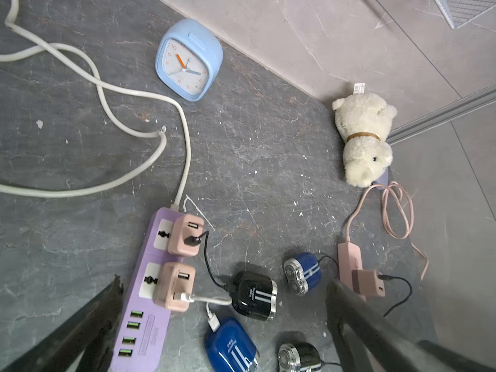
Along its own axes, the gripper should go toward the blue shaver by 1cm to the right and 20cm down.
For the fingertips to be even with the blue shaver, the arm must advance 8cm.
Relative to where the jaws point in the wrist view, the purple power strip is 14cm down.
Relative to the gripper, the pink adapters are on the left.
